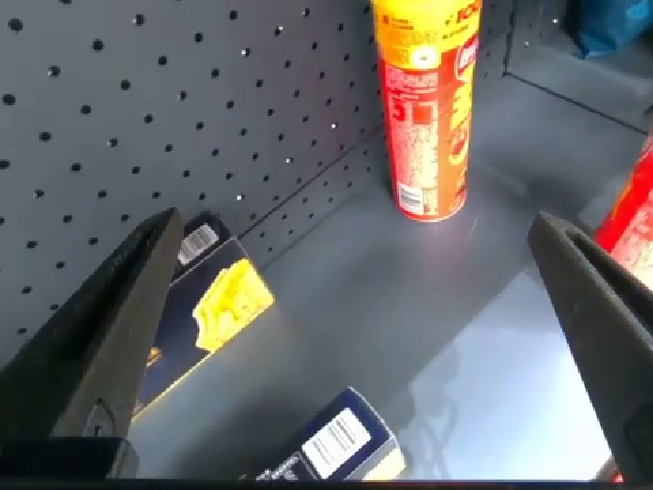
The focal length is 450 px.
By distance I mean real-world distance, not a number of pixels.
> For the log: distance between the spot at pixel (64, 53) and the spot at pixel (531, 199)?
366 millimetres
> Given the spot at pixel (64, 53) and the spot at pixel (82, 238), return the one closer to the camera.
The spot at pixel (64, 53)
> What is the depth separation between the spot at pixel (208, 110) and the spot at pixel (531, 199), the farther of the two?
102 millimetres
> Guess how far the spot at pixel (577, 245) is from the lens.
110 millimetres
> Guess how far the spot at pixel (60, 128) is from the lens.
244 millimetres
